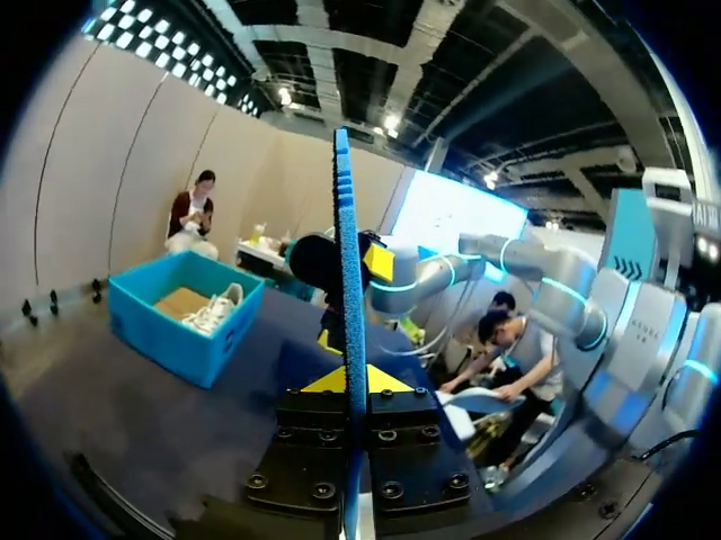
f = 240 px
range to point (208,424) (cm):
30.2
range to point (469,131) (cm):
417.6
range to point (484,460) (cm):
124.0
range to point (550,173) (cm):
383.2
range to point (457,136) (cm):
460.6
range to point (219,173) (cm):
199.1
